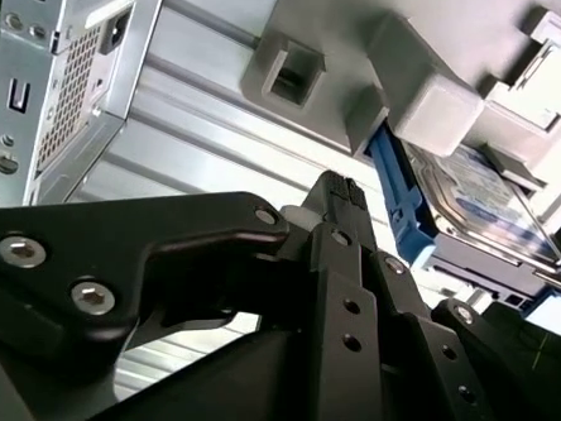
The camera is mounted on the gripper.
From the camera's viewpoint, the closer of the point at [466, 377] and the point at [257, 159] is the point at [466, 377].
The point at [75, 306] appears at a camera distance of 7.0 centimeters.
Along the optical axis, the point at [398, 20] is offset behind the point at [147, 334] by 19.4 centimeters.
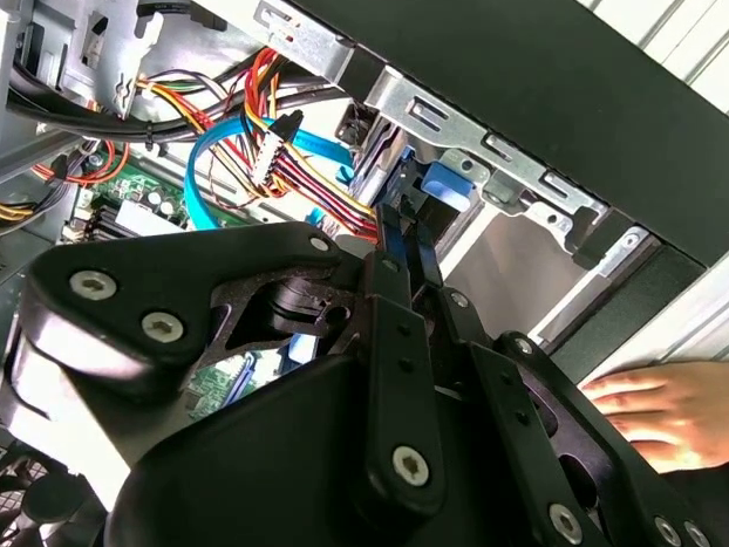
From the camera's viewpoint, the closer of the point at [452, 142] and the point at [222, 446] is the point at [222, 446].
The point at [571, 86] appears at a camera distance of 12.1 centimeters.
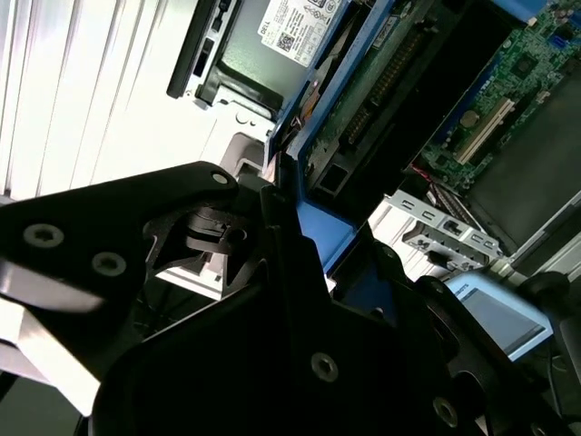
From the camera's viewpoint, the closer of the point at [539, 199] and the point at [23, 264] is the point at [23, 264].
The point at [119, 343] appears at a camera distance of 6.6 centimeters.
